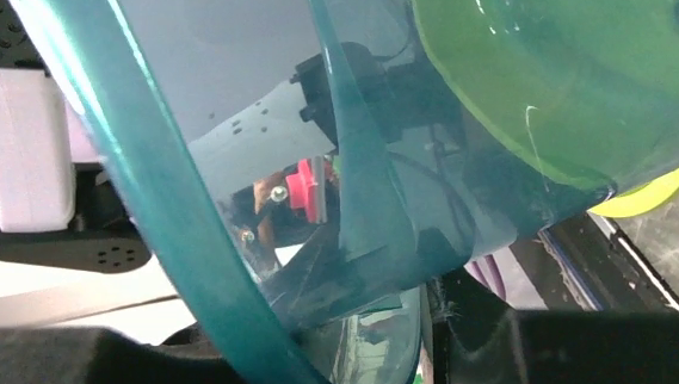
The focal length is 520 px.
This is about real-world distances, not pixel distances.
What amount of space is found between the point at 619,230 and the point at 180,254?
1.060 feet

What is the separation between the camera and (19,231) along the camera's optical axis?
0.471 meters

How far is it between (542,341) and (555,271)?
39.3cm

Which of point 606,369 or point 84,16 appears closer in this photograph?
point 606,369

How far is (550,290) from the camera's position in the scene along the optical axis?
40.1 cm

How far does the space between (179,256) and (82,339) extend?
0.080 feet

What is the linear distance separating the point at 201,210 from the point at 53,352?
0.026 m

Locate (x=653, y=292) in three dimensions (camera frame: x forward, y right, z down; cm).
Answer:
(29.2, 18.9, 6.1)

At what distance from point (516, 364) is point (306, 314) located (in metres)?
0.045

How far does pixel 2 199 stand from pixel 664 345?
0.497 metres

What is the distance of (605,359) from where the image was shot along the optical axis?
0.100 ft

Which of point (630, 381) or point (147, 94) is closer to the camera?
point (630, 381)

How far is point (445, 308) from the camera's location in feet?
0.287

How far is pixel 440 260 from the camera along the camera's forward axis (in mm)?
89

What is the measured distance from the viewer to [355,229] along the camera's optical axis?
8.0cm

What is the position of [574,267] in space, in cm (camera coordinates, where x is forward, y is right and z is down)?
(36.5, 17.4, 5.6)

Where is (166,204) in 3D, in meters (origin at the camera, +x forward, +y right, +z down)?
(0.059, -0.018, 0.001)

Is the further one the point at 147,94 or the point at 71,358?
the point at 147,94

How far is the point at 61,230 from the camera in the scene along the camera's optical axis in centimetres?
48.6

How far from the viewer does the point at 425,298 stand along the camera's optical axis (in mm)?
96

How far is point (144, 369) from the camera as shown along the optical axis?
0.043 metres
